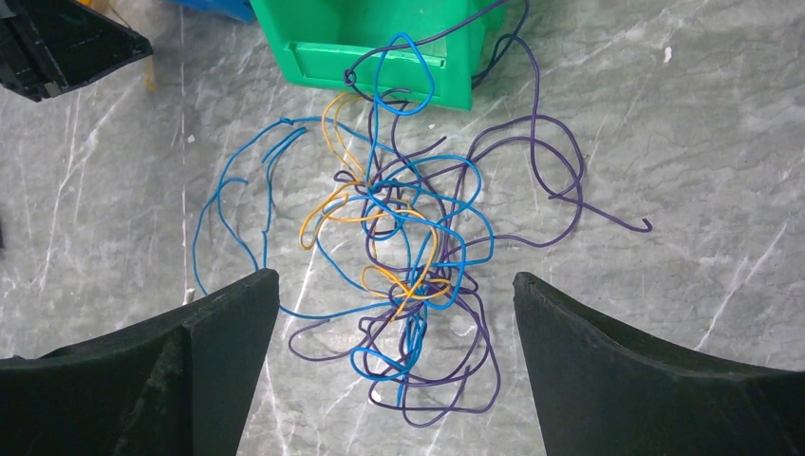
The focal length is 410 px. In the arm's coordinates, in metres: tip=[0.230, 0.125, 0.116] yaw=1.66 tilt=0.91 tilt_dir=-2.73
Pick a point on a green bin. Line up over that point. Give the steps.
Green bin: pixel (323, 32)
Where the gripper would land: (465, 255)
Offset right in the picture ≈ -0.089 m
Offset up in the picture ≈ 0.138 m
Picture right, in the arm's axes = (cos(yaw), sin(yaw)) = (cos(1.66), sin(1.66)) = (-0.089, 0.996)
Picture up, in the arm's axes = (-sin(yaw), cos(yaw)) = (-0.996, -0.089)
Move = offset right * picture right + offset up * picture up = -0.089 * (-0.089, 0.996) + 0.138 * (-0.996, -0.089) = (-0.130, -0.101) m
Goal = tip + move = (0.230, 0.125) + (-0.130, -0.101) = (0.100, 0.024) m
Distance to move = sqrt((-0.130)^2 + (-0.101)^2) = 0.165 m
Lined up to begin with (within 0.02 m)? 0.165 >= 0.02, so no
